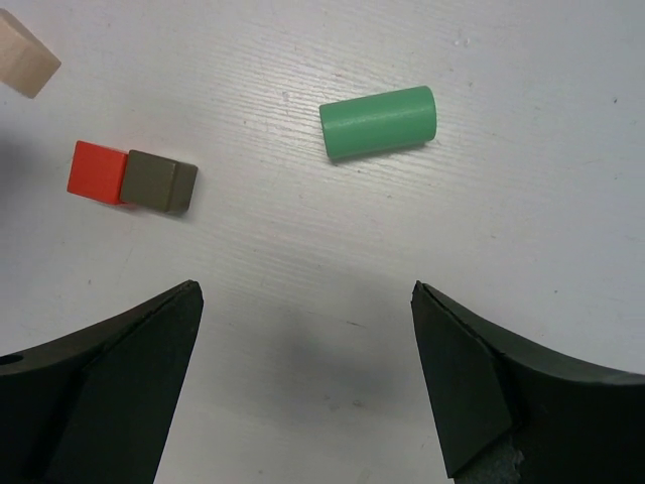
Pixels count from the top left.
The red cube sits 15 cm from the gripper's fingertips.
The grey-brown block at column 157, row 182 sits 12 cm from the gripper's fingertips.
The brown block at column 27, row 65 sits 22 cm from the gripper's fingertips.
